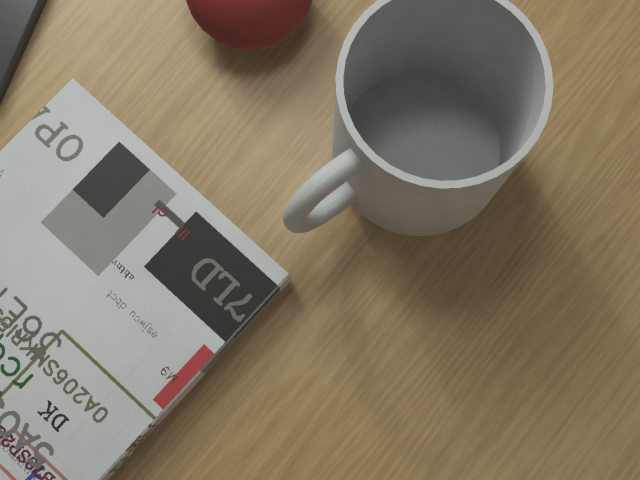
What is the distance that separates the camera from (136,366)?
0.472 m

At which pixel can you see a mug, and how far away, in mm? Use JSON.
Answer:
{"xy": [428, 115], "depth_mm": 507}

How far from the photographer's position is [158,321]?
1.559 feet

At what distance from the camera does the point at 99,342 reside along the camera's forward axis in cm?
47.4

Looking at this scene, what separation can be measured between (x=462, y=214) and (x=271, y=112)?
0.368 ft

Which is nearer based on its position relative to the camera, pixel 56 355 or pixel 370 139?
pixel 56 355

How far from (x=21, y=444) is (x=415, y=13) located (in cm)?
25.6

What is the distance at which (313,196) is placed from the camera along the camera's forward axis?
1.360ft

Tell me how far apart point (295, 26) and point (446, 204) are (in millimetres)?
123

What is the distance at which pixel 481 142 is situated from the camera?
50.5cm

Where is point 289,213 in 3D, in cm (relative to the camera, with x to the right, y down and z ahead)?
(-1.2, -1.1, 42.7)

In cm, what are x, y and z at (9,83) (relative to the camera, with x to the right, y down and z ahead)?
(-15.2, -7.7, 51.2)

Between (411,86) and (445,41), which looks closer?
(445,41)

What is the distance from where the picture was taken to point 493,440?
48.6 cm

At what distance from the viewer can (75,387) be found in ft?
1.543

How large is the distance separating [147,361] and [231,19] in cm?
15.9

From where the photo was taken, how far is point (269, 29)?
478 millimetres

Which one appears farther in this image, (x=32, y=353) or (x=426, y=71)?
(x=426, y=71)
